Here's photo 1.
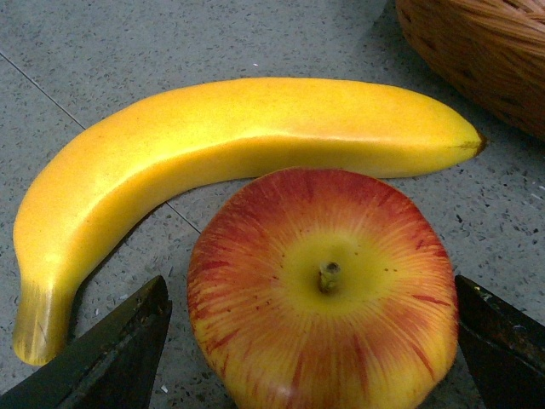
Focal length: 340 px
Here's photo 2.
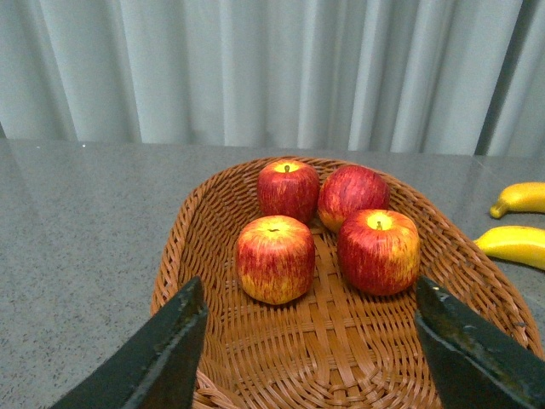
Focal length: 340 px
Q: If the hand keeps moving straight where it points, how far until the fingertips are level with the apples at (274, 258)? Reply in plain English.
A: Approximately 121 mm.
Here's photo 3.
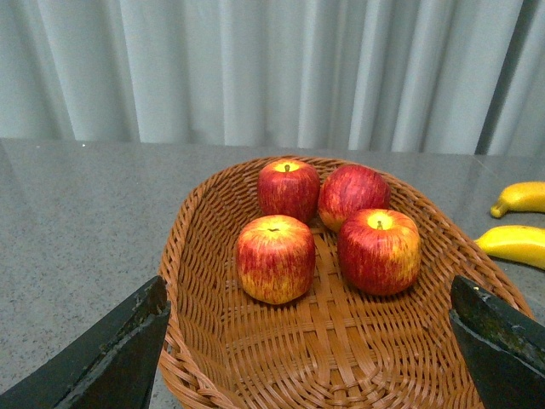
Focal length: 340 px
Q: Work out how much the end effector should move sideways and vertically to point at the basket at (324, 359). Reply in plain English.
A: Correction is 28 mm right and 141 mm down.
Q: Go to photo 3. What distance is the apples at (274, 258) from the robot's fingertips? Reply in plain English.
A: Around 149 mm, I'd say.
